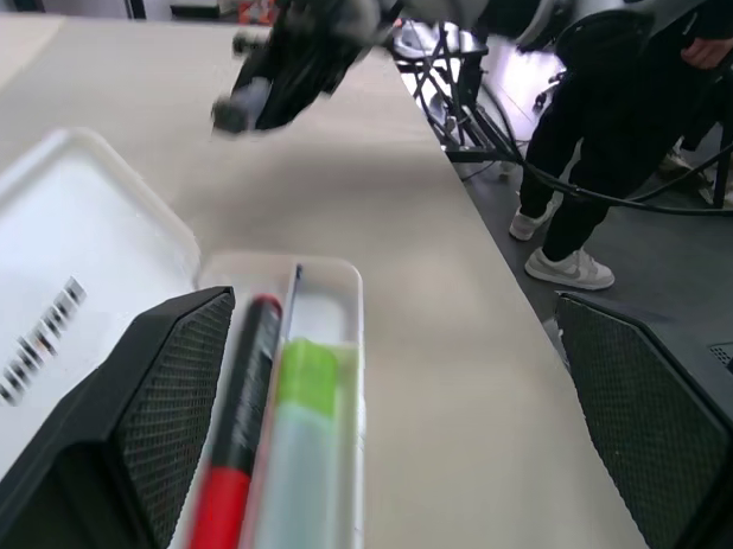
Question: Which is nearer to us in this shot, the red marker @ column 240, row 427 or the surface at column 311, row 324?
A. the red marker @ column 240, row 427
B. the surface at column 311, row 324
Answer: A

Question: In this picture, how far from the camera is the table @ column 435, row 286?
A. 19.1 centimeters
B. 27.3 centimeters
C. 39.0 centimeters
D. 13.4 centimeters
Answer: B

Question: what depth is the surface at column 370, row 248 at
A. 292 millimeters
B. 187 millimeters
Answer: A

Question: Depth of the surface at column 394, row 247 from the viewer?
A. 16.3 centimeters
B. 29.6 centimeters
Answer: B

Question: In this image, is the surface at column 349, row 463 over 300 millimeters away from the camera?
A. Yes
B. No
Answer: B

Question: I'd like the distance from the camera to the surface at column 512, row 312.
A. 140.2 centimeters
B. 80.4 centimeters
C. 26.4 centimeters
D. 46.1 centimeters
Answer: C

